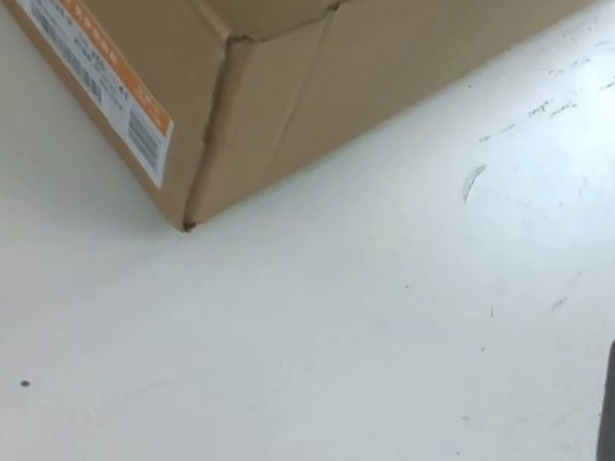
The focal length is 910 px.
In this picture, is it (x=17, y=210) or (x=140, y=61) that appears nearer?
(x=140, y=61)

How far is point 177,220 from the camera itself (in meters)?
0.361

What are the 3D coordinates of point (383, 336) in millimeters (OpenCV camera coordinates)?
(32, 45, 385)

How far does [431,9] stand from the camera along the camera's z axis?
1.031 feet

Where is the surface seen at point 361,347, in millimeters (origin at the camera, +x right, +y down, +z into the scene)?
(22, 49, 380)

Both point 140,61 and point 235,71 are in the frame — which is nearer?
point 235,71

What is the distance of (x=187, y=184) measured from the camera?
326 millimetres

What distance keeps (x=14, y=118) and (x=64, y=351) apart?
103 millimetres

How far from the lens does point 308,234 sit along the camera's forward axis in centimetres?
39.6

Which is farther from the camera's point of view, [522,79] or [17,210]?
[522,79]

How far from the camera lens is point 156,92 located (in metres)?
0.302

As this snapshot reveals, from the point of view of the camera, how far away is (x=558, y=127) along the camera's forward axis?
0.456 metres

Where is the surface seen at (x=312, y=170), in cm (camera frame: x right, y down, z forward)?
(0.2, -2.7, 40.9)

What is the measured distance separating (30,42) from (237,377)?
17.1 cm

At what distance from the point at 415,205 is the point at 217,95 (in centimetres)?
16.6

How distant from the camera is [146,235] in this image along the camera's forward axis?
14.87 inches

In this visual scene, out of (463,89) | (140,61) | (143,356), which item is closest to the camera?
(140,61)

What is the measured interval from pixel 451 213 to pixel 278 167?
9.5 centimetres

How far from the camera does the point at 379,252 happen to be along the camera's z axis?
0.401m

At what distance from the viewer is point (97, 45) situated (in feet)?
1.059

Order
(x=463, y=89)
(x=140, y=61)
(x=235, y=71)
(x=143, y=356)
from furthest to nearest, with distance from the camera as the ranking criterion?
(x=463, y=89), (x=143, y=356), (x=140, y=61), (x=235, y=71)

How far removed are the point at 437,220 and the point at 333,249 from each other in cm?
5.3

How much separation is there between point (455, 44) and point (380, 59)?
6.5 centimetres
